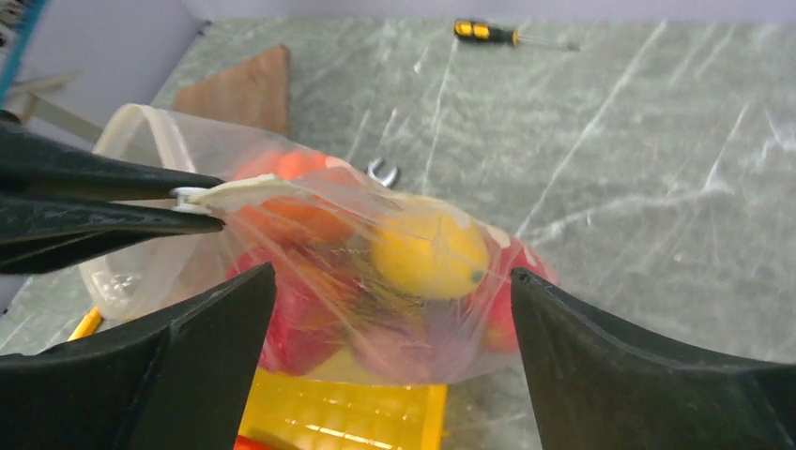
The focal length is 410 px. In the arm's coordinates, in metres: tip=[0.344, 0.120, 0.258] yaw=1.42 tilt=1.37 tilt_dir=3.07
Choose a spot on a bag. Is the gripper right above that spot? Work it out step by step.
Bag: at (390, 316)
Spot straight below the gripper: (450, 327)
Error right in the picture ≈ -0.026 m
Error up in the picture ≈ 0.003 m
Picture right, in the arm's axes = (cos(yaw), sin(yaw)) = (cos(1.42), sin(1.42)) = (0.150, 0.989)
Picture up, in the arm's axes = (-sin(yaw), cos(yaw)) = (-0.989, 0.150)
Move = error right × picture right + error up × picture up = -0.026 × (0.150, 0.989) + 0.003 × (-0.989, 0.150) = (-0.007, -0.025) m
New position = tip + move = (0.344, 0.120) + (-0.007, -0.025) = (0.337, 0.095) m
Length of the move = √((-0.007)² + (-0.025)²) = 0.026 m
Lined up (within 0.02 m)? 0.026 ≥ 0.02, so no
